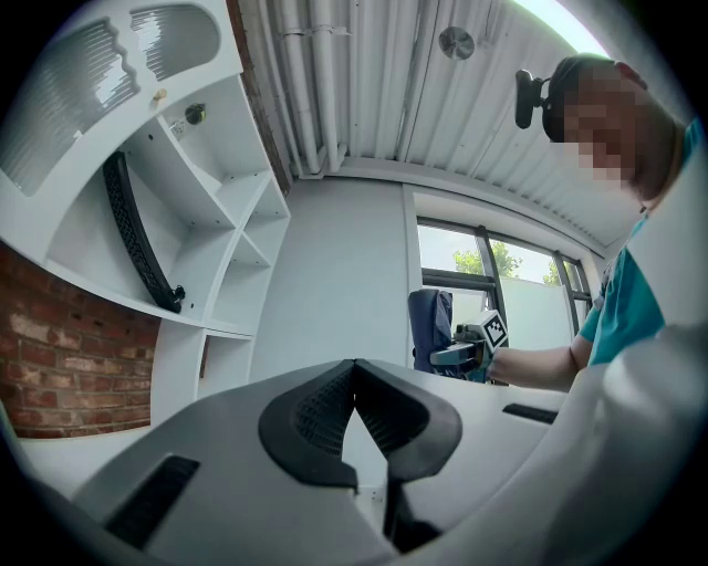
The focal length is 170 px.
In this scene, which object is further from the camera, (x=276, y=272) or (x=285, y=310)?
(x=276, y=272)

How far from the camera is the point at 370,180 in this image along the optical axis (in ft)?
4.772

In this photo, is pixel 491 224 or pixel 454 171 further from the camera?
pixel 491 224

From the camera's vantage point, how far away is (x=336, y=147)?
100.5 centimetres

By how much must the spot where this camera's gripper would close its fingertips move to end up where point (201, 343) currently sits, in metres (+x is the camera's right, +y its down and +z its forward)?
(-0.424, 0.119, 0.244)

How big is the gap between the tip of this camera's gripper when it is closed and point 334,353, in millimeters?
871

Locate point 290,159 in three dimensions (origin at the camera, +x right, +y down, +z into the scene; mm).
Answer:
(-569, -1118, 1283)

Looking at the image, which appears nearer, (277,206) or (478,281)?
(277,206)

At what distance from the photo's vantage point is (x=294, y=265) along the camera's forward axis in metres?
1.099

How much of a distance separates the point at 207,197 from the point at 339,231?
92.8 centimetres

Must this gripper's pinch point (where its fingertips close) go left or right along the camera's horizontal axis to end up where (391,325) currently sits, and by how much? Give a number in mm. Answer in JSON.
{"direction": "right", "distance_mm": 222}

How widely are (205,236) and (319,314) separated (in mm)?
705

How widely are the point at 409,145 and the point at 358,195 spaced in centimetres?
69.1

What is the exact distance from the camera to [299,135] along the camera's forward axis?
1052mm

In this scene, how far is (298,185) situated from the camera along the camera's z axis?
142.9 cm

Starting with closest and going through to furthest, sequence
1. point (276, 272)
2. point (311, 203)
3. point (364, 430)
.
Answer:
point (364, 430), point (276, 272), point (311, 203)

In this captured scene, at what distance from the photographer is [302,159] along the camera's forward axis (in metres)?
1.145

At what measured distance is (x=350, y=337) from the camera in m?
0.932

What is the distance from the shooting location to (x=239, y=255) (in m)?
0.650

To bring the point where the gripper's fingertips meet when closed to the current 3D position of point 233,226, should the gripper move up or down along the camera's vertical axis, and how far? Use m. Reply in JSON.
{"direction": "up", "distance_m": 0.230}

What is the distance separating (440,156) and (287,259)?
1696mm

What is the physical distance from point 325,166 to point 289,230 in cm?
64.2

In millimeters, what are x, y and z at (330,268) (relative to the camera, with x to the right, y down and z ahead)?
(-147, -87, 1092)

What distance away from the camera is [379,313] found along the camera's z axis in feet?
3.247

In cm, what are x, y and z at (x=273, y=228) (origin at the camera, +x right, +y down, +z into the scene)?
(-41.3, -27.9, 80.9)

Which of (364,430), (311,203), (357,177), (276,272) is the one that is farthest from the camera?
(357,177)
